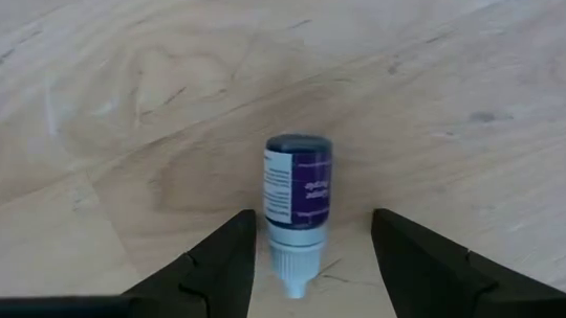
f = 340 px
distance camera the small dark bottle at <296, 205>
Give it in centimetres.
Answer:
Estimated at 9.7 centimetres.
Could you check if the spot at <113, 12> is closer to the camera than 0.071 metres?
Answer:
no
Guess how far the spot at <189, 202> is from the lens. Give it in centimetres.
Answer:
Maybe 11.4 centimetres.
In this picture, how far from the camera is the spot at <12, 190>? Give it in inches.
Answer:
The camera is 4.5 inches from the spot at <12, 190>.
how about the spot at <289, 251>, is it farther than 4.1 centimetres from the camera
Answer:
yes
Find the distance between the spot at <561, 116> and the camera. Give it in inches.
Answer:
4.1 inches from the camera.
